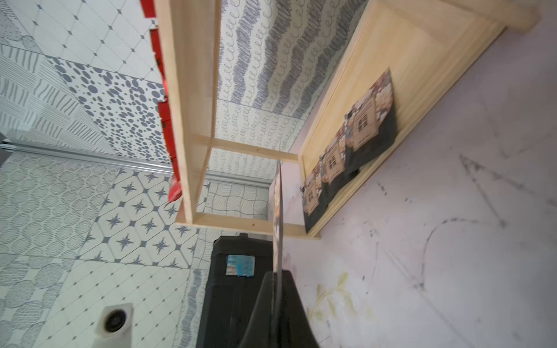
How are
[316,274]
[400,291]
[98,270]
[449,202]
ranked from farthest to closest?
[98,270] > [316,274] > [400,291] > [449,202]

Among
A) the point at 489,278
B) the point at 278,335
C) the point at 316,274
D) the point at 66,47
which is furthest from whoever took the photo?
the point at 66,47

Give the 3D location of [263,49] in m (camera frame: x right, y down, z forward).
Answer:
(-0.025, -0.225, 0.388)

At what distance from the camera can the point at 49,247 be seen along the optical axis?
586 mm

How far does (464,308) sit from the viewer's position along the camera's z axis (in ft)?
0.420

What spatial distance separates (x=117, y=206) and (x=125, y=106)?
1.139 ft

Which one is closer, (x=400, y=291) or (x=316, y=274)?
(x=400, y=291)

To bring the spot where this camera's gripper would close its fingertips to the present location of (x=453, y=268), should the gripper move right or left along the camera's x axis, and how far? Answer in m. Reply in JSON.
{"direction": "right", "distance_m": 0.125}

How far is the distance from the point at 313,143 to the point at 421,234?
23.4 cm

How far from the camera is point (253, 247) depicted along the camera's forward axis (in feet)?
1.782

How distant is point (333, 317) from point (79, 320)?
0.707 m

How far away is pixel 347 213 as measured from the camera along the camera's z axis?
0.266 metres

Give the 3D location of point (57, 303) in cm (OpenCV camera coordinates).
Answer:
(-60.5, 34.6, 54.0)

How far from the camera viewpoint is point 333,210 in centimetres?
26.1

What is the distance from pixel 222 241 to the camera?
535 mm

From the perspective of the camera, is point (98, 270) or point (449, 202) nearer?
point (449, 202)

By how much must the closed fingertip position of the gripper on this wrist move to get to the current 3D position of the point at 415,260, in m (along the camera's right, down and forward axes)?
(0.118, 0.021, 0.069)

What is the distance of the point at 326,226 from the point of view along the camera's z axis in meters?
0.317

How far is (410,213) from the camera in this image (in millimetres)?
175

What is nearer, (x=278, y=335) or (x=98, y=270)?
(x=278, y=335)

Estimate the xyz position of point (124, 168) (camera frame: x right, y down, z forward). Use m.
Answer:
(-0.581, -0.006, 0.748)

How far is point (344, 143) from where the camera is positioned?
257mm

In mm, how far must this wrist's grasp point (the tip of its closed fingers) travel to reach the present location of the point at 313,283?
275

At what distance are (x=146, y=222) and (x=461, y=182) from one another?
2.691ft

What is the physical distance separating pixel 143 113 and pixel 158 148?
0.530ft

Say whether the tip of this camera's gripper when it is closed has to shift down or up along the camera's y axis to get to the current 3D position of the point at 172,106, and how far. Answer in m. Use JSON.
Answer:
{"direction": "up", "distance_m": 0.096}

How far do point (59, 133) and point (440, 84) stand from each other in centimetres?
97.4
